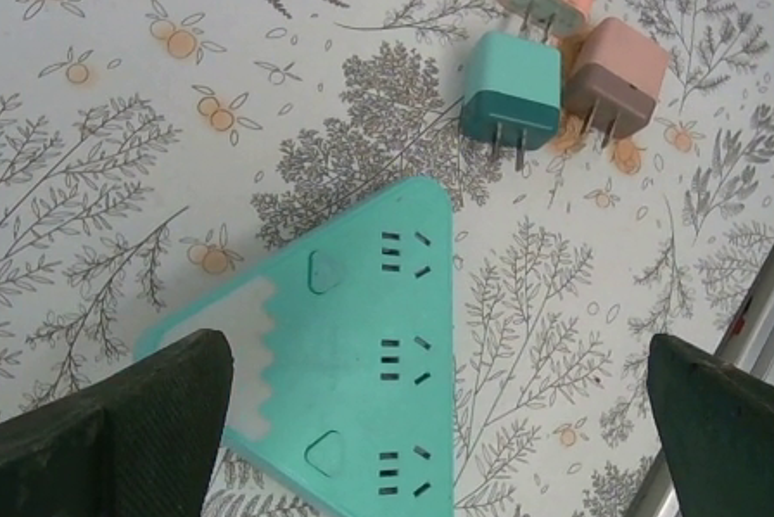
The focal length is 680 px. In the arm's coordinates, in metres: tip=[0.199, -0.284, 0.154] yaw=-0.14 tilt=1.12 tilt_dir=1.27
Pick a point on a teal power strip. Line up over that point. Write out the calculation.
Teal power strip: pixel (339, 324)
Going straight down, the gripper lands at: (348, 372)
Error right in the image ≈ -0.004 m
Error up in the image ≈ 0.018 m
Image right, in the arm's axes = (cos(yaw), sin(yaw)) = (cos(-0.14), sin(-0.14)) = (0.990, -0.140)
Image up, in the arm's axes = (-sin(yaw), cos(yaw)) = (0.140, 0.990)
Move = error right × image right + error up × image up = -0.004 × (0.990, -0.140) + 0.018 × (0.140, 0.990) = (-0.001, 0.018) m
Goal = tip + move = (0.199, -0.284) + (-0.001, 0.018) = (0.198, -0.266) m
Distance to move = √((-0.001)² + 0.018²) = 0.018 m
Lined up before moving (within 0.02 m)? 0.018 < 0.02, so yes
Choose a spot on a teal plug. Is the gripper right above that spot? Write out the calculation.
Teal plug: pixel (512, 85)
Going straight down, the gripper lands at: (348, 372)
Error right in the image ≈ 0.072 m
Error up in the image ≈ 0.130 m
Image right, in the arm's axes = (cos(yaw), sin(yaw)) = (cos(-0.14), sin(-0.14)) = (0.990, -0.140)
Image up, in the arm's axes = (-sin(yaw), cos(yaw)) = (0.140, 0.990)
Move = error right × image right + error up × image up = 0.072 × (0.990, -0.140) + 0.130 × (0.140, 0.990) = (0.089, 0.119) m
Goal = tip + move = (0.199, -0.284) + (0.089, 0.119) = (0.288, -0.165) m
Distance to move = √(0.089² + 0.119²) = 0.149 m
Lined up (within 0.02 m)? 0.149 ≥ 0.02, so no
